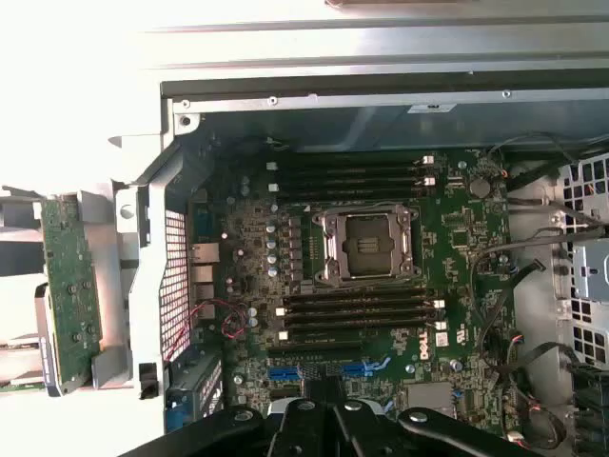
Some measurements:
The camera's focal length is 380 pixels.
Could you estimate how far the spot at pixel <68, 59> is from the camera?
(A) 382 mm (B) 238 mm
(A)

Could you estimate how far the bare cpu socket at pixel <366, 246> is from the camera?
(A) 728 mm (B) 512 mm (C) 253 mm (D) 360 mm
(D)

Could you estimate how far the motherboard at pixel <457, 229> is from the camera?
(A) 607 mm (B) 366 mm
(B)

